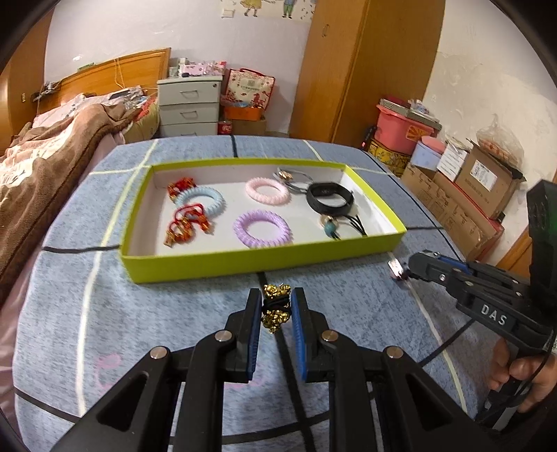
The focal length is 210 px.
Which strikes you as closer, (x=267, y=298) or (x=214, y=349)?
(x=214, y=349)

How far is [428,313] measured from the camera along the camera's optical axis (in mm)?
171

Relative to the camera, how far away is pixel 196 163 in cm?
24.0

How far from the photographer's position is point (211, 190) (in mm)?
235

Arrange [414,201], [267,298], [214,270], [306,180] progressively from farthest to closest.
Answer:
[414,201] → [306,180] → [214,270] → [267,298]

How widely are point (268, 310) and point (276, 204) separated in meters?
0.15

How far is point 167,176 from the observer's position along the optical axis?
0.23 m

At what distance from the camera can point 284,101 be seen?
1530 millimetres

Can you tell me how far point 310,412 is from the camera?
0.338 feet

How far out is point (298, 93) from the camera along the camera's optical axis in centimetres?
141.9

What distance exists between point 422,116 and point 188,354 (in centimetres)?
123.6

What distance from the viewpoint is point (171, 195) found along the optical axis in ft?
0.71

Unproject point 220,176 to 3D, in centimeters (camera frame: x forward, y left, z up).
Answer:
(25.8, 7.0, 8.0)

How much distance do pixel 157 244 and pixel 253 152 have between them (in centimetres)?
24.0

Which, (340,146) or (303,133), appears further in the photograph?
(303,133)

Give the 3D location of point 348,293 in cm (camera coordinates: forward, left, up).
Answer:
(17.9, -6.5, -4.8)

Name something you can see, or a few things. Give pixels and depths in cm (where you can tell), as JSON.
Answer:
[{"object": "black wristband", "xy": [330, 198], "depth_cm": 27.6}, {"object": "lime-green tray", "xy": [261, 261], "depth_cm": 16.6}, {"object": "pink coil tie", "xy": [267, 190]}]

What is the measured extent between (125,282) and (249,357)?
13.8cm
